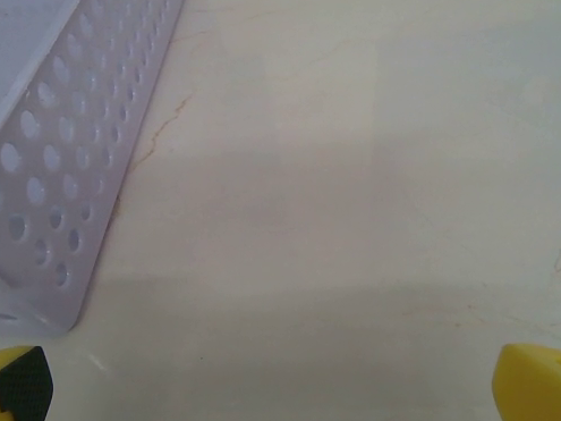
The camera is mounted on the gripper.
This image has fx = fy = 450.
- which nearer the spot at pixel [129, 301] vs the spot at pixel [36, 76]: The spot at pixel [36, 76].
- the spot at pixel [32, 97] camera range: 13cm.
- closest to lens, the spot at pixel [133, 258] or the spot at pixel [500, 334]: The spot at pixel [500, 334].
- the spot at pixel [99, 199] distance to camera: 18cm.
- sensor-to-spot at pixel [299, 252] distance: 18cm.
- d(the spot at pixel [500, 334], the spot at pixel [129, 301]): 13cm.
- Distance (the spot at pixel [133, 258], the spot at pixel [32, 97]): 8cm.
